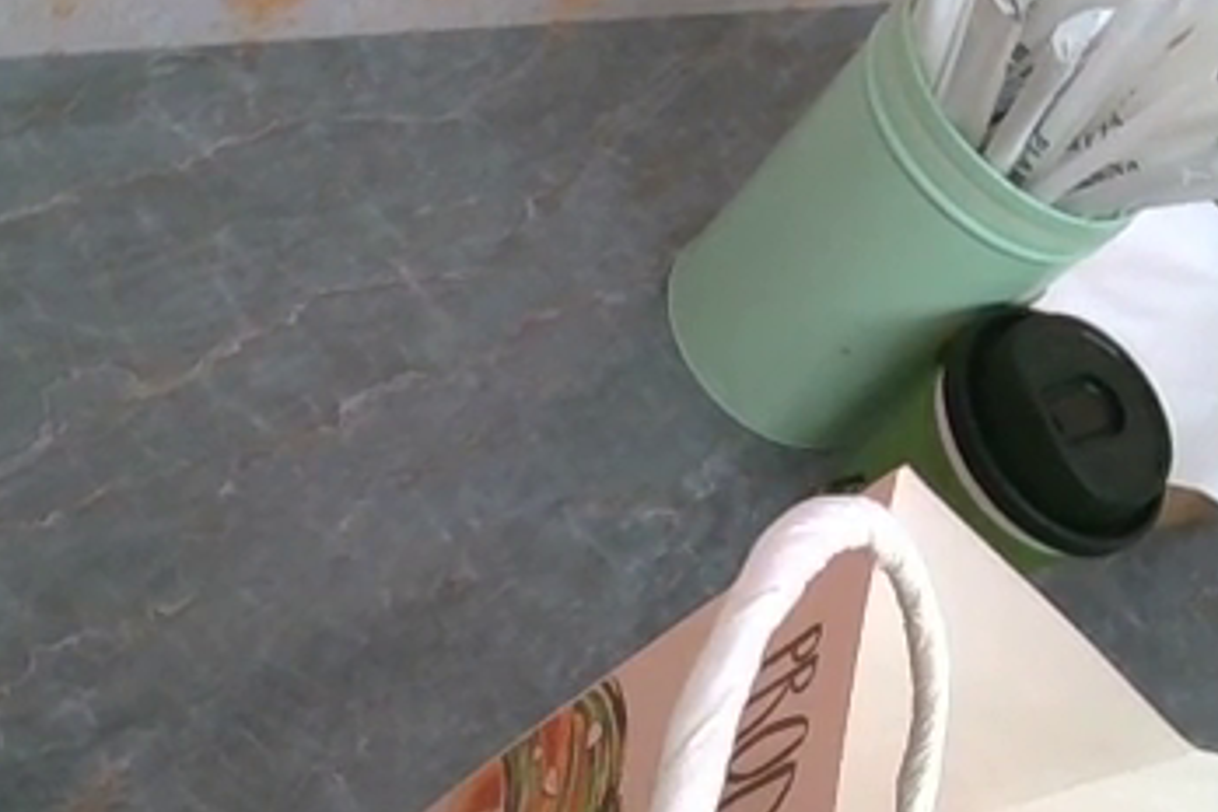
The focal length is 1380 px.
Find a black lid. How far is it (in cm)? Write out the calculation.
Position in the image: (1058, 428)
Opposite edges: (964, 334), (1149, 519)
Span in pixels = √((1149 − 964)² + (519 − 334)²) = 262 px
Actual span ≈ 8.4 cm
Depth = focal length × actual span / span in pixels = 1380 × 8.4 / 262 = 44.2 cm
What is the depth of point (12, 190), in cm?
44.1
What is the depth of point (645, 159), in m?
0.582
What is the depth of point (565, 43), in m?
0.592
